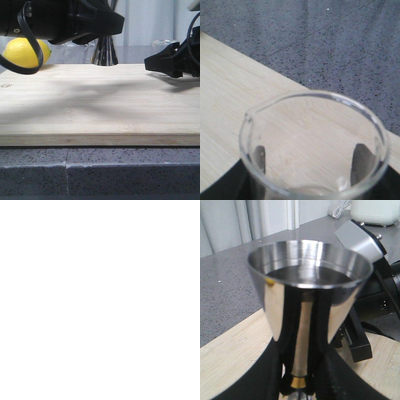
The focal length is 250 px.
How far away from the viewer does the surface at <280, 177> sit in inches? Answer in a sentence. Along the camera's viewing axis, the surface at <280, 177> is 5.2 inches out.
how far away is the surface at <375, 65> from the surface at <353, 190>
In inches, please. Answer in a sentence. The distance from the surface at <353, 190> to the surface at <375, 65> is 8.0 inches.
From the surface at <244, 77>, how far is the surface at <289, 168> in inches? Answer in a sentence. The surface at <244, 77> and the surface at <289, 168> sit about 4.2 inches from each other.
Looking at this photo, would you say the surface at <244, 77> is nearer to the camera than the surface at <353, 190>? Nope
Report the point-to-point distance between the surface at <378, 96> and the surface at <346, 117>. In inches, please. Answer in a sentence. The segment joining the surface at <378, 96> and the surface at <346, 117> has a length of 4.3 inches.
